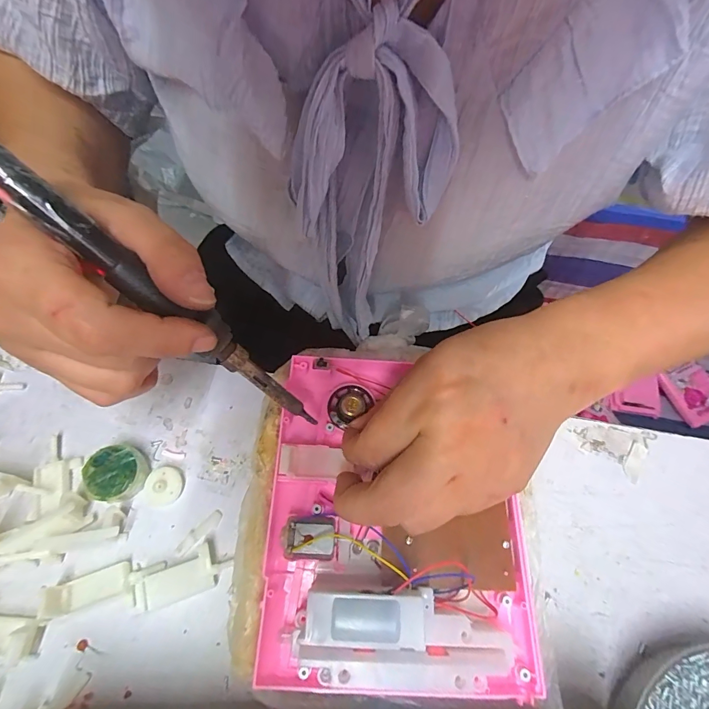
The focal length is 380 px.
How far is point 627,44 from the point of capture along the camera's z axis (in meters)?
0.160

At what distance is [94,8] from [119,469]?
24.7 centimetres

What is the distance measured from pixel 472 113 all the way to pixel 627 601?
0.938ft

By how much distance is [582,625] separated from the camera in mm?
220

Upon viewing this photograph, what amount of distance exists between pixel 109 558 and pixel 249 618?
0.332ft

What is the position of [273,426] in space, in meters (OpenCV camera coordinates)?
(-0.047, 0.042, 0.223)

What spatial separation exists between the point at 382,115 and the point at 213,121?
0.320 ft

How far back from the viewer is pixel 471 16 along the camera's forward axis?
155mm

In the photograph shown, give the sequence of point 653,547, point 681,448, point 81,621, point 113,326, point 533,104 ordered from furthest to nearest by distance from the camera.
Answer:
point 681,448 → point 653,547 → point 81,621 → point 533,104 → point 113,326

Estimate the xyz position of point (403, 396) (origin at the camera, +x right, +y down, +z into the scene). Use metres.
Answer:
(0.022, 0.019, 0.175)

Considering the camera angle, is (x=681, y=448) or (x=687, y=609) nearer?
(x=687, y=609)

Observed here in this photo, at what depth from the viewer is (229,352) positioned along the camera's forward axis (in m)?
0.182

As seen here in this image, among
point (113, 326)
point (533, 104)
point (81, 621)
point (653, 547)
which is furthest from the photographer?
point (653, 547)

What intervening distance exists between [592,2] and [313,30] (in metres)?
0.110

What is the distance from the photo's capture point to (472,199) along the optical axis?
0.691ft

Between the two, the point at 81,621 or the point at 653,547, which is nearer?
the point at 81,621

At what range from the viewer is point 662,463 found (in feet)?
0.866

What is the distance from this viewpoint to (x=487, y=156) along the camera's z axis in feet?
0.633

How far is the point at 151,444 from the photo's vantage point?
25.5 centimetres

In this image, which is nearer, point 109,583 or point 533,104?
point 533,104

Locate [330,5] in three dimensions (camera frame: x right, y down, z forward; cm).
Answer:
(-1.0, -14.3, 15.7)

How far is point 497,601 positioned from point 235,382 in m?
0.206

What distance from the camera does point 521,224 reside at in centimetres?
23.0
